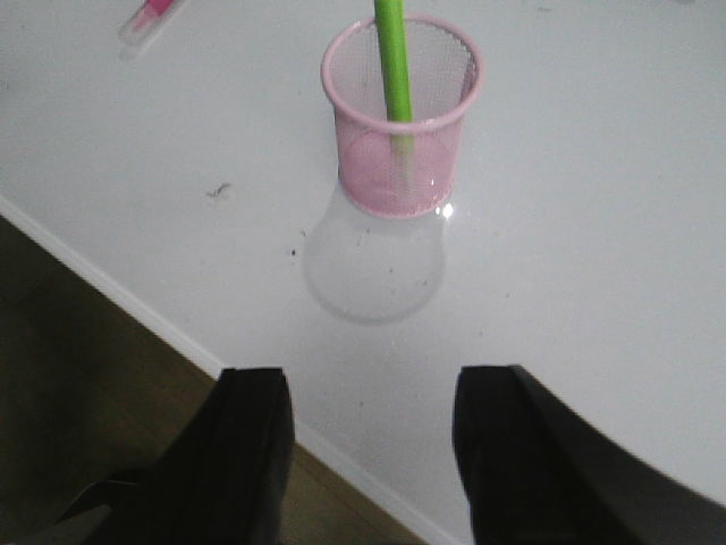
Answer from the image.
### I'm wondering how far point <719, 16> is from point <178, 63>. Report lengths in inches. Round it. Tell me briefly.
Approximately 18 inches.

### I'm wondering how far point <74, 23> is from point <415, 298>. Report lengths in inches. Round it. Tell me briefly.
Approximately 15 inches.

### I'm wondering how far point <126, 355> is from point <684, 115>. Report lengths in inches. Round it. Tell me briefly.
Approximately 41 inches.

### I'd like the distance from the camera to point <415, 298>. Report lengths in inches. Round it. Tell me briefly.
It's about 14 inches away.

### Judging by depth only, is point <126, 355> nearer to the viewer than point <74, 23>? Return a boolean.
False

### What's the camera depth reading for point <419, 22> in inches? Round it. Tell me briefly.
That's 13 inches.

### From this vantage point, how far off is point <719, 16> in inches? Round it. Tell me briefly.
18 inches or so.

